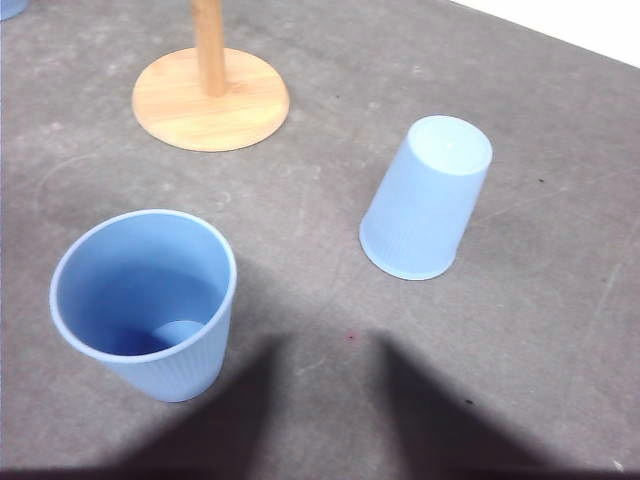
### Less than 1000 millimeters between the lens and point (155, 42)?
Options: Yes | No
Yes

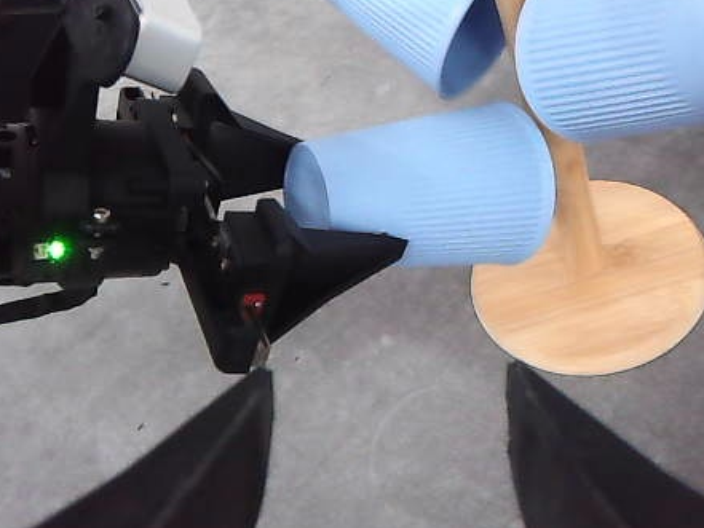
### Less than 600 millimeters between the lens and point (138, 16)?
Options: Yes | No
Yes

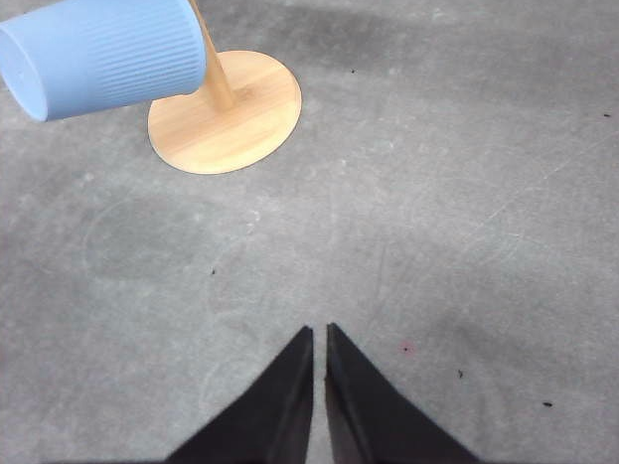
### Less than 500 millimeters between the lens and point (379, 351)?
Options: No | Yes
Yes

